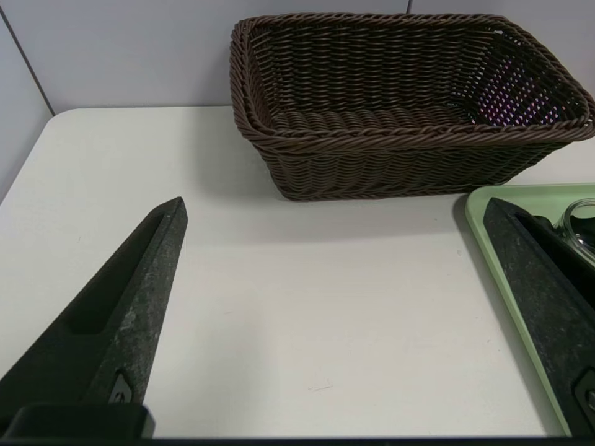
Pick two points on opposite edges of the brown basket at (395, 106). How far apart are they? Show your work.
Actual span ≈ 29.6 cm
Opposite edges: (233, 109), (591, 98)
Span in the image = sqrt((591 - 233)^2 + (109 - 98)^2) = 358 px
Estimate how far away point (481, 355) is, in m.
0.29
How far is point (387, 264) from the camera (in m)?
0.34
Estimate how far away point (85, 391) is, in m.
0.06
